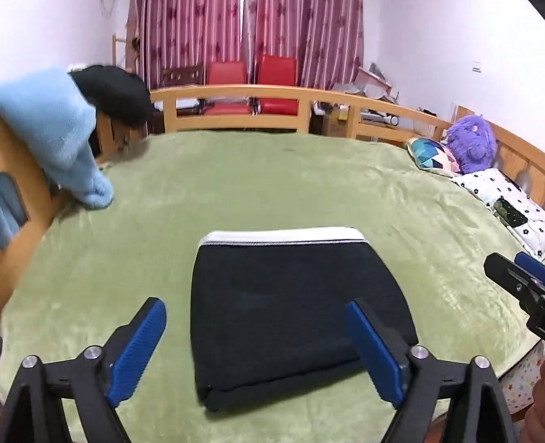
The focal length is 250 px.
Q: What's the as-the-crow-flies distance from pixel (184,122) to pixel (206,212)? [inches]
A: 27.9 inches.
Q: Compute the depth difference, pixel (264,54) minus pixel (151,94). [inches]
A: 40.9 inches.
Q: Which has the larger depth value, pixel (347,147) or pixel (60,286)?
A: Pixel (347,147).
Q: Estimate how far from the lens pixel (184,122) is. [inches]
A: 42.4 inches.
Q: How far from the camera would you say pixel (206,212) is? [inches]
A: 23.5 inches.
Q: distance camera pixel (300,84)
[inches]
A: 88.9 inches.
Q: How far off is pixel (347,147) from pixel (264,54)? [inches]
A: 61.9 inches.
